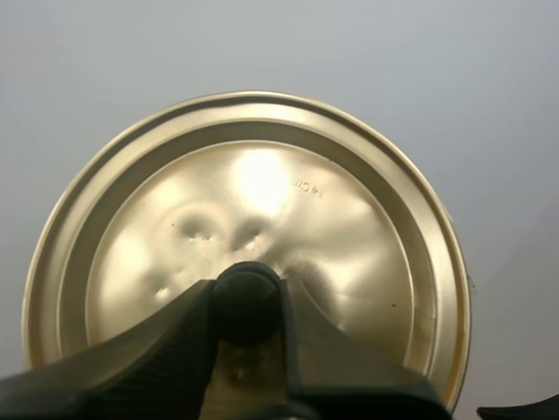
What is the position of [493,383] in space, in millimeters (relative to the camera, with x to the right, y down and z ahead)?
(293, 245, 473)

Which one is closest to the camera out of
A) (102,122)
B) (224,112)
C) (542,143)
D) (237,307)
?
(237,307)

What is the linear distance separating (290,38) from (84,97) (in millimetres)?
224

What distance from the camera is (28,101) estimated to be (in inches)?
13.22

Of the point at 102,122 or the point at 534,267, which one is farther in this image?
the point at 534,267

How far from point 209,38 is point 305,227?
295 millimetres

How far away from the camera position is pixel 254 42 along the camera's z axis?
0.361 meters

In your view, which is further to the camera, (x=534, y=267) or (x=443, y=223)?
(x=534, y=267)

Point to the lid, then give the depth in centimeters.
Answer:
[263,227], 14.9 centimeters

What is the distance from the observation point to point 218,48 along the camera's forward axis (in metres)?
0.359

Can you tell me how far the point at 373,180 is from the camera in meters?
0.143

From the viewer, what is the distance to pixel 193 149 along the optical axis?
0.148 m

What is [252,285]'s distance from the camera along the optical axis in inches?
4.72

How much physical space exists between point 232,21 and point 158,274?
1.016 ft

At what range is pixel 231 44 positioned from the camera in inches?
14.15

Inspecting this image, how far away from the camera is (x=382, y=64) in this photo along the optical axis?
1.235 feet

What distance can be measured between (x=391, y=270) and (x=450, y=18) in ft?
1.210

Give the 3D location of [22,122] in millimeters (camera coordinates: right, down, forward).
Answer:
(-263, -86, 335)
